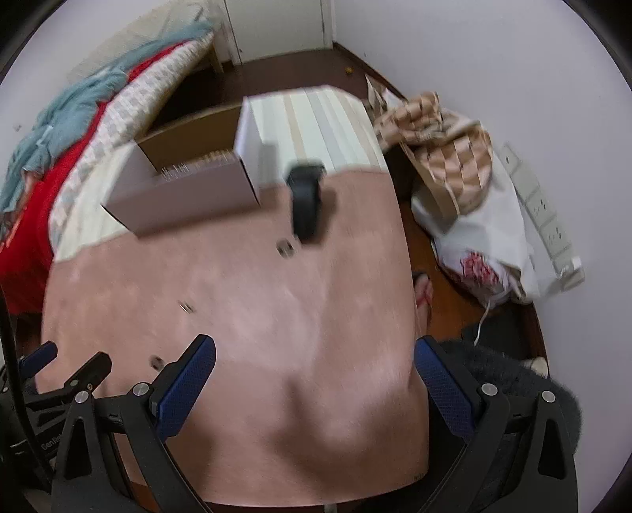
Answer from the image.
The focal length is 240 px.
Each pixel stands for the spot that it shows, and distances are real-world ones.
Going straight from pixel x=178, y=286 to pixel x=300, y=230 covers 0.14 m.
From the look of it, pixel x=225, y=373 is 0.18 m from the camera.
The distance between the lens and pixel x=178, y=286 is 0.22 m.
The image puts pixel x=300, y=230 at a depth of 0.21 m.
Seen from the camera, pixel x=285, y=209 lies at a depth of 0.25 m.
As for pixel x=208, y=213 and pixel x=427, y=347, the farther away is pixel x=208, y=213.
